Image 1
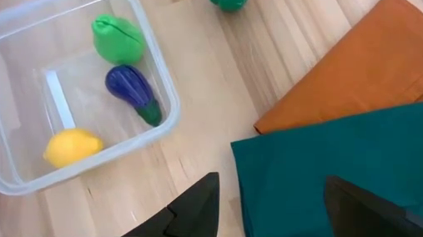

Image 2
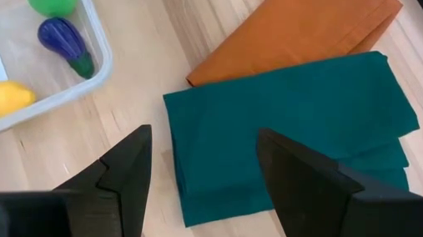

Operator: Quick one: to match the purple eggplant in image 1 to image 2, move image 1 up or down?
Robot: up
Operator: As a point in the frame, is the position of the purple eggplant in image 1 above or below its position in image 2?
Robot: below
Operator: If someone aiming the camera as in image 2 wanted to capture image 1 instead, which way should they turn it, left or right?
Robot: left
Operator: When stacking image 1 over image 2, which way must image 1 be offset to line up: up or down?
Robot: up
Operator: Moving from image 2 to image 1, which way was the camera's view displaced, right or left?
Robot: left
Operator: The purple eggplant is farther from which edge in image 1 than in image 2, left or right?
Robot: left
